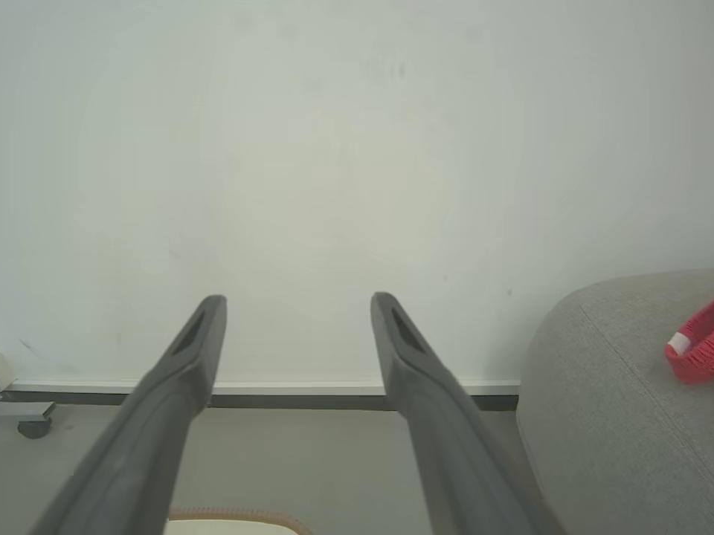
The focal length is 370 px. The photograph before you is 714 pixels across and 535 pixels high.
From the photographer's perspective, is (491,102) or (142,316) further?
(142,316)

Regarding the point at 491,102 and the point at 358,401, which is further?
the point at 358,401

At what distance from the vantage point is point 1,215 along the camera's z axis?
0.565 metres

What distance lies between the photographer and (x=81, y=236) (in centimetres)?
57.9

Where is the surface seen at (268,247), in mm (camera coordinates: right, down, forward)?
(-143, -32, 581)

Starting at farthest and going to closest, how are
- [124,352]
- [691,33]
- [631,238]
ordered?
[124,352], [631,238], [691,33]

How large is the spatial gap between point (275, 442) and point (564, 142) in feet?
2.171

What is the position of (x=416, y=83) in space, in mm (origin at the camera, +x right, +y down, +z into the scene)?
(75, -234, 473)

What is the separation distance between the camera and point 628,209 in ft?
1.767

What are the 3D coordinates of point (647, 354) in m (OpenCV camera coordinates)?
(0.264, 0.079, 0.361)

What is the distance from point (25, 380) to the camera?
2.423ft

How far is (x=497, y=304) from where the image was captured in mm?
613

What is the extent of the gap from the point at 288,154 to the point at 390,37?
0.195 m

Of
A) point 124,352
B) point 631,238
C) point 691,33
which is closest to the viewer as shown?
point 691,33

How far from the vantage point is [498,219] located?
0.551 meters

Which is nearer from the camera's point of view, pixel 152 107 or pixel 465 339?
pixel 152 107

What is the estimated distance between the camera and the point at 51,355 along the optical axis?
0.704m

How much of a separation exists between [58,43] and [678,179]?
2.833ft

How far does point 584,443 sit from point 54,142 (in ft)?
2.601

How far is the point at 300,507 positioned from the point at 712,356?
1.754 ft

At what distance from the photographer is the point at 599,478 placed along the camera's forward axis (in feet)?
1.119

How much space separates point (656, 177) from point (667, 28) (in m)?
0.177

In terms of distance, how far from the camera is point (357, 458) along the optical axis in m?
0.627
